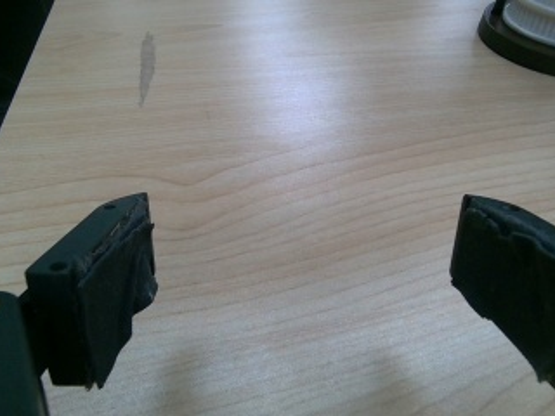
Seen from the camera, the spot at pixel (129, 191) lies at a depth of 6.2 in.
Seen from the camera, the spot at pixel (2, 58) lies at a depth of 43.4 in.
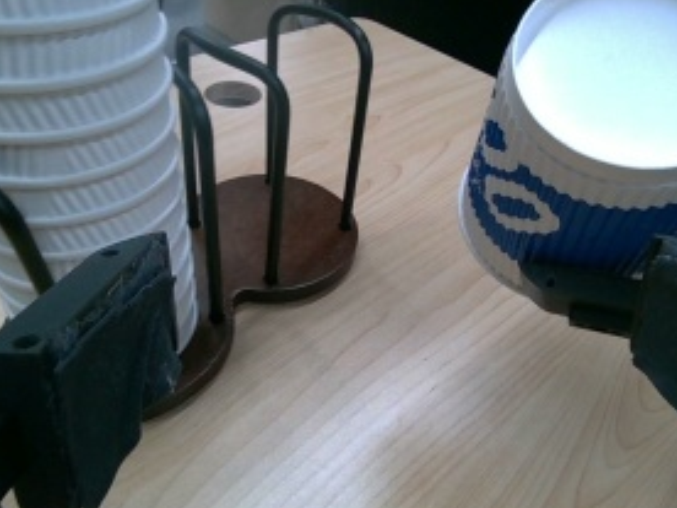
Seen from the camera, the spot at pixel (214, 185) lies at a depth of 8.5 in.
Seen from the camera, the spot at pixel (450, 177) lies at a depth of 15.9 in.
